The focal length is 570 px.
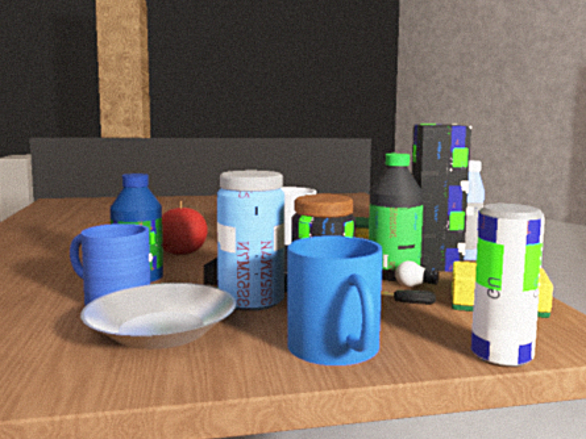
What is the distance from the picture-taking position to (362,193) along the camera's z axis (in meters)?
1.400

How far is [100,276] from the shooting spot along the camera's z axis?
61.1cm

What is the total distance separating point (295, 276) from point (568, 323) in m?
0.297

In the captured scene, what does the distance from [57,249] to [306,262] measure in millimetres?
528

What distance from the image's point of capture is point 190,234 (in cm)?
80.5

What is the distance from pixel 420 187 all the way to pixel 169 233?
13.72 inches

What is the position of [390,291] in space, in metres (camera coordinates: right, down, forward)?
(0.116, 0.085, 0.678)

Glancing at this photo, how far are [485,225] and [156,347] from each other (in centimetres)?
30.6

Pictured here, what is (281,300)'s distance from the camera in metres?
0.629

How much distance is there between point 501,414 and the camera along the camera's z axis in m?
1.552

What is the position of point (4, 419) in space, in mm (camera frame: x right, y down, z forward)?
(-198, 138, 414)

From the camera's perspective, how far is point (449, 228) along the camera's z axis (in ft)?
2.439

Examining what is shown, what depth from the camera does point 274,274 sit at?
612 mm

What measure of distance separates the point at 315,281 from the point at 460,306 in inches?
8.41

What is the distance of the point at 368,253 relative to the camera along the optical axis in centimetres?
53.5

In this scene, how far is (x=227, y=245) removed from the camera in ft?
1.980

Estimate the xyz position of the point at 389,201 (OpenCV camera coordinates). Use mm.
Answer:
(118, -22, 697)
